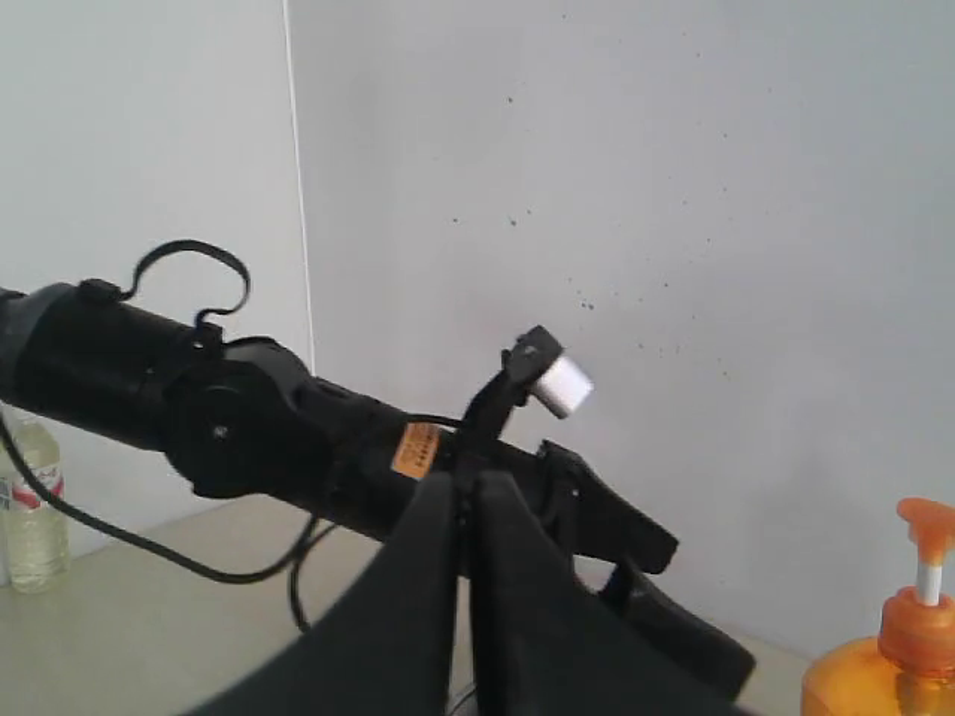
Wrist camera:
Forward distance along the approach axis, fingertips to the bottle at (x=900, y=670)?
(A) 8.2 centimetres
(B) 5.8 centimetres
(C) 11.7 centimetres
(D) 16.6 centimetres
D
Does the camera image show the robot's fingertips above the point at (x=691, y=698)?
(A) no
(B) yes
B
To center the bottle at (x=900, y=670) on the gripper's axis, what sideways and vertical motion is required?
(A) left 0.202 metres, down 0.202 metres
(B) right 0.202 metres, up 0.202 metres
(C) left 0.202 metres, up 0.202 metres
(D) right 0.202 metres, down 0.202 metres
D
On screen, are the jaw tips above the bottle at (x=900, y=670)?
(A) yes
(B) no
A
